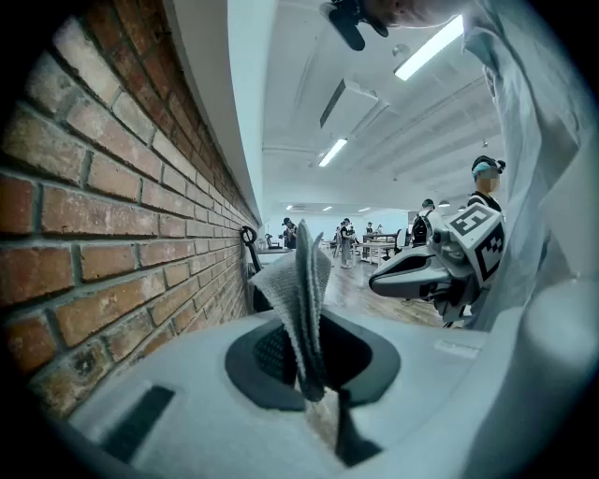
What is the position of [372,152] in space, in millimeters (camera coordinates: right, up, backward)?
(1789, 2185, -3138)

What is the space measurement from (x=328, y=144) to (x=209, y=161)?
9.844ft

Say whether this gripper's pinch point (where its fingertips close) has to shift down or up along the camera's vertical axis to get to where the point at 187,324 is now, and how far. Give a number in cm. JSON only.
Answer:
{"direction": "down", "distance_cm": 18.8}

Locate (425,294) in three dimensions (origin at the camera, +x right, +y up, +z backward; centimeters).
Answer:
(15.0, -7.1, -13.4)

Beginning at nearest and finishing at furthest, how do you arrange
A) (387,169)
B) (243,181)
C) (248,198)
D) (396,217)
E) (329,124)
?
(243,181)
(248,198)
(329,124)
(387,169)
(396,217)

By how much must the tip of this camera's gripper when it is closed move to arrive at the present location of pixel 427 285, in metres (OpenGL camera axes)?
(0.142, -0.006, -0.023)

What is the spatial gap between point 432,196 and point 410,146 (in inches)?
122.95

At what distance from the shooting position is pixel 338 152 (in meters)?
3.247

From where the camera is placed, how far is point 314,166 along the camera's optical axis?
384.0 cm

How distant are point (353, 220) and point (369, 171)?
1.754 meters

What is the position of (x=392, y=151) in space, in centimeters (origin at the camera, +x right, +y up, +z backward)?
(232.4, 223.4, -297.2)

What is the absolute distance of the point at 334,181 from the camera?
416.6 centimetres

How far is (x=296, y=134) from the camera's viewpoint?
245.2 cm

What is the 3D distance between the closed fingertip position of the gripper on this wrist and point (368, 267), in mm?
4693

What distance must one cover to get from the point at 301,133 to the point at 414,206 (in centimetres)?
470.4

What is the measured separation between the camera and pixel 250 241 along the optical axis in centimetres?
121.8

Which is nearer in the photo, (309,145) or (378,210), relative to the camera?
(309,145)

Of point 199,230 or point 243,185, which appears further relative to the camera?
point 243,185

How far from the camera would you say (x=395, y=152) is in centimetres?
300.5

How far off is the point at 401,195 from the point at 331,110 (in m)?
4.166

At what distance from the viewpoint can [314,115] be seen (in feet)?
6.493

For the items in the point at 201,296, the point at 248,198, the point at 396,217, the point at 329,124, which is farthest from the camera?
the point at 396,217

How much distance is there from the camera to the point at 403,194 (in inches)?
171.58

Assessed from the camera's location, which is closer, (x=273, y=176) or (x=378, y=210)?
(x=273, y=176)

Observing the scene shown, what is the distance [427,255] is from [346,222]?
176.35 inches

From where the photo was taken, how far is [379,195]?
433.7 cm

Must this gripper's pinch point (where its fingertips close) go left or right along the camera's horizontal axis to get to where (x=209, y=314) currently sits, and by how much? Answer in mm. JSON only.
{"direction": "left", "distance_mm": 361}
